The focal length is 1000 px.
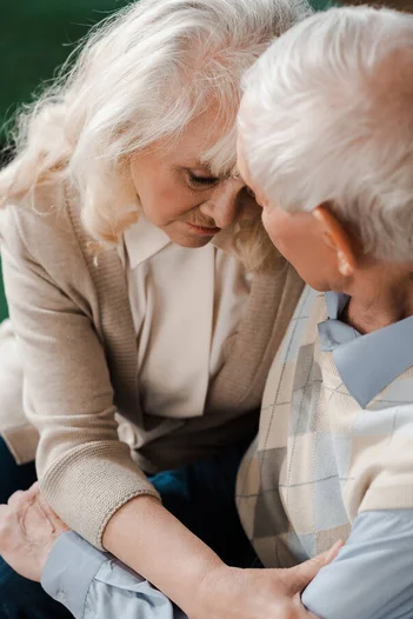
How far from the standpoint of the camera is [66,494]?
1477 millimetres

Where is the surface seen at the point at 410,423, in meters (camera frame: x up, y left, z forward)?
(-0.13, -0.23, 1.11)

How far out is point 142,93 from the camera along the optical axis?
1.28 metres

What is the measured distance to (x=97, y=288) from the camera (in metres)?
1.55

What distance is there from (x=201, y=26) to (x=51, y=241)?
417mm

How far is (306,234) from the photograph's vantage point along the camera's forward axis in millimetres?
1080

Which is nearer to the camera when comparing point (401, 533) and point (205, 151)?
point (401, 533)

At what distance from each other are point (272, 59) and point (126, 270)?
56 centimetres

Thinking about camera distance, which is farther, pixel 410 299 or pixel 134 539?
pixel 134 539

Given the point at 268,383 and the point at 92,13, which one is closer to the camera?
the point at 268,383

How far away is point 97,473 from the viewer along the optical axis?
4.83 ft

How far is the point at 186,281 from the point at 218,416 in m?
0.28

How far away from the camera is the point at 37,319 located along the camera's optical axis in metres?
1.55

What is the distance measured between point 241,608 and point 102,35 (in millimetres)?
838

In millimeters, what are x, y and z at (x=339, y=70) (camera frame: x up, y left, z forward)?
(242, -135, 1008)

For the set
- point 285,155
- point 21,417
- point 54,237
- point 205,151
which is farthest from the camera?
point 21,417

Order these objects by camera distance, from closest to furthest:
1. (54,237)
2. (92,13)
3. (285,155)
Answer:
(285,155), (54,237), (92,13)

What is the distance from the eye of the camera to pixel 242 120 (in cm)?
110

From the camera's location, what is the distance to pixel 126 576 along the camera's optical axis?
55.1 inches

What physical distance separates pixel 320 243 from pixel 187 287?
521 millimetres

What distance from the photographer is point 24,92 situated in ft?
7.63

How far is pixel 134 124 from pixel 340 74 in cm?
37

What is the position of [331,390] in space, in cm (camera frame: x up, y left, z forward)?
(-10, -16, 126)
